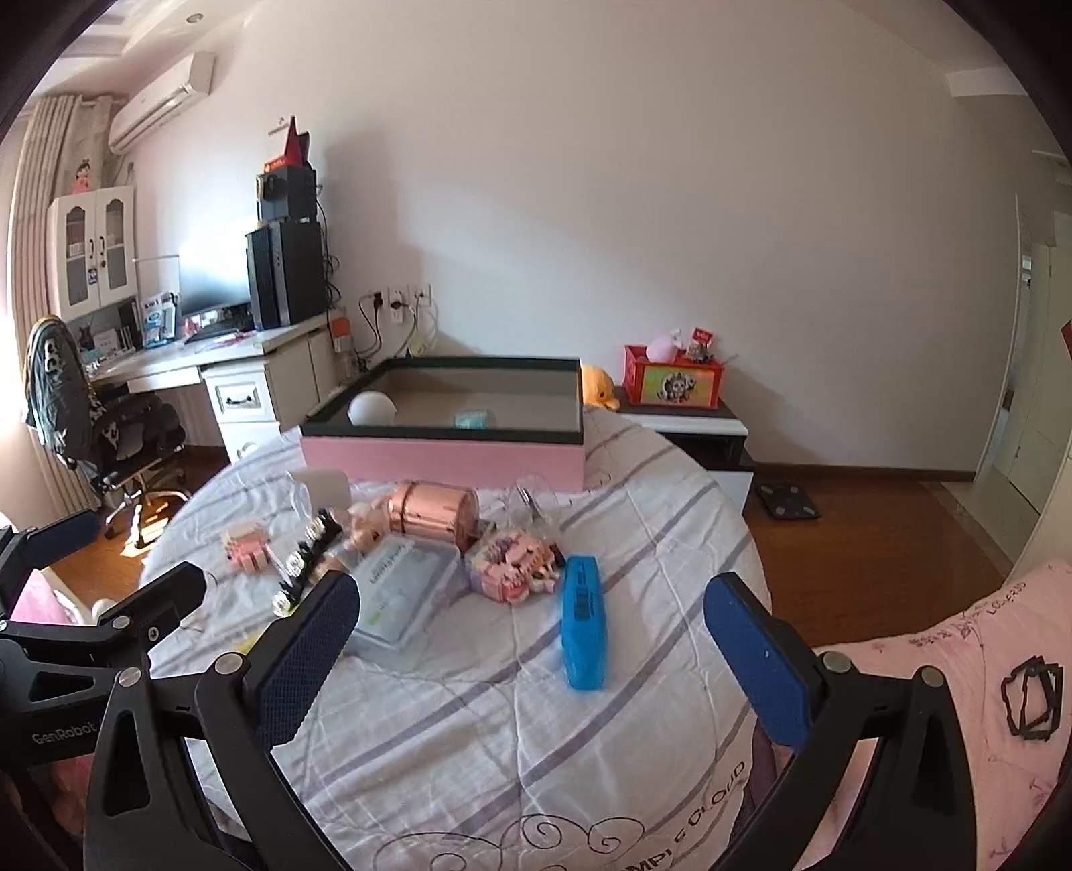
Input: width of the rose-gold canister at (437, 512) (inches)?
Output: roughly 1.5 in
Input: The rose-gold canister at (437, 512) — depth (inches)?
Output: roughly 10.7 in
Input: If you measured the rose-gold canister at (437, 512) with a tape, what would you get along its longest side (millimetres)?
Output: roughly 66 mm
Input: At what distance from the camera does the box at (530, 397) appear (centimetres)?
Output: roughly 56.8 cm
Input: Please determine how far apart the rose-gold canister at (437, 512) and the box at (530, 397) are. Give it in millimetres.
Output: roughly 326 mm
